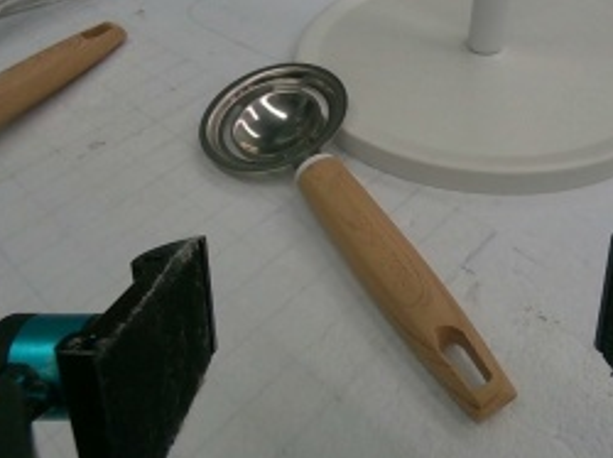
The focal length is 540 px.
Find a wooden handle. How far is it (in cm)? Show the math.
Pixel: (405, 290)
Edges: (379, 303), (428, 266)
Apparent size = sqrt((428 - 379)**2 + (303 - 266)**2) = 61 px
Physical size ~ 2.1 cm
Distance from the camera = focal length * physical size / apparent size = 540 * 2.1 / 61 = 18.6 cm
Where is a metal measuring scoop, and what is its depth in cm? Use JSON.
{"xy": [273, 118], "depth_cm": 25.6}
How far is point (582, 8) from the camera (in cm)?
31.3
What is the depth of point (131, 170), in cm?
25.4
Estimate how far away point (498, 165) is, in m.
0.228
